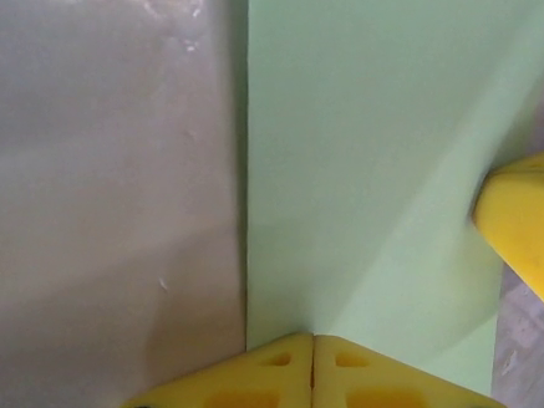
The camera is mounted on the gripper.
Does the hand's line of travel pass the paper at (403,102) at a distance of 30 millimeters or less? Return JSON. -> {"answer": false}
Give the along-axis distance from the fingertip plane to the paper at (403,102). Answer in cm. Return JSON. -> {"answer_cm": 1.7}
